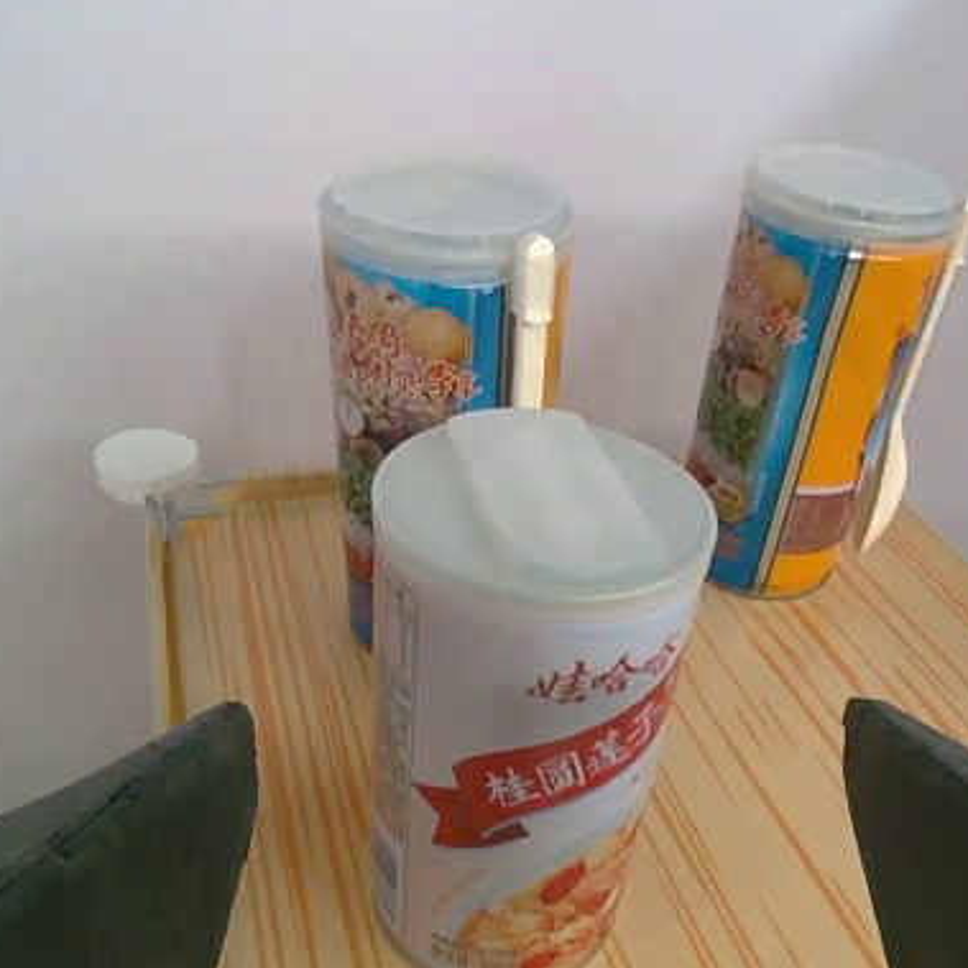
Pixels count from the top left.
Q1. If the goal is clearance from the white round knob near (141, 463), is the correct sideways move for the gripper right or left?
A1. Right

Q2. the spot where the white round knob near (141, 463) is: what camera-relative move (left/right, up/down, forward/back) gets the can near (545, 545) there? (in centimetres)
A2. 14.6 cm to the left; 4.0 cm up; 17.7 cm forward

